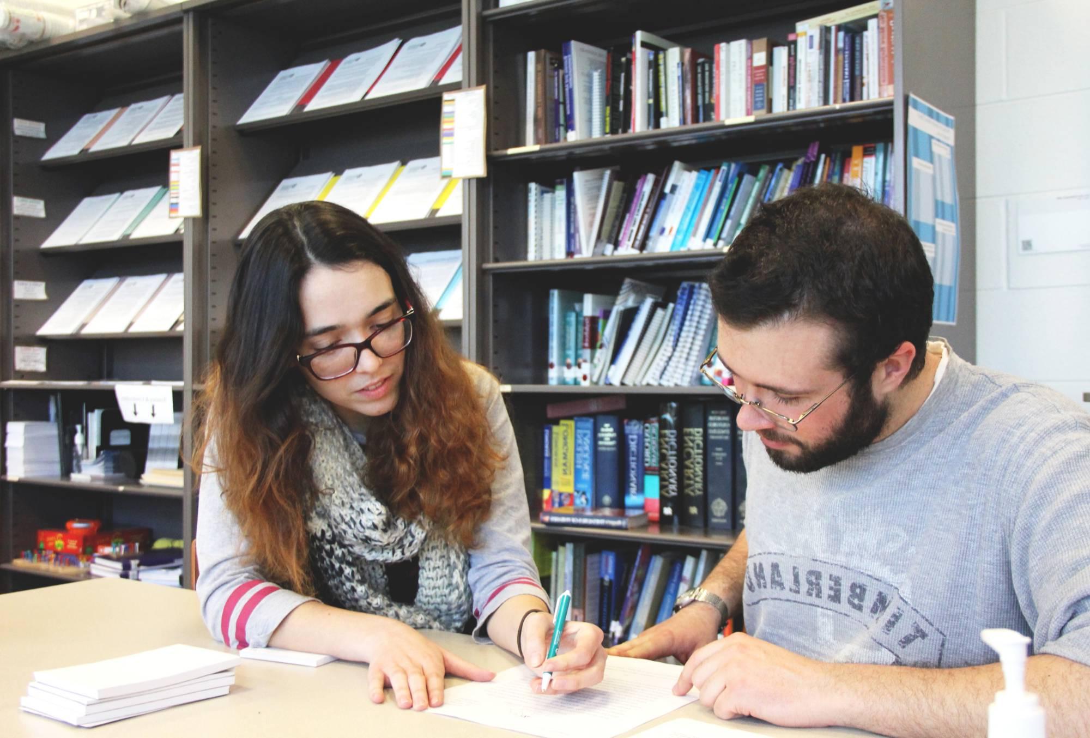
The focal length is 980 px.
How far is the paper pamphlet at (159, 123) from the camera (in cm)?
351.8
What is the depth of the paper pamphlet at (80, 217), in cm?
383.0
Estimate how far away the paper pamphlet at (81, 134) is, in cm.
384.8
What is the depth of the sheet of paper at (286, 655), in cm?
132.2
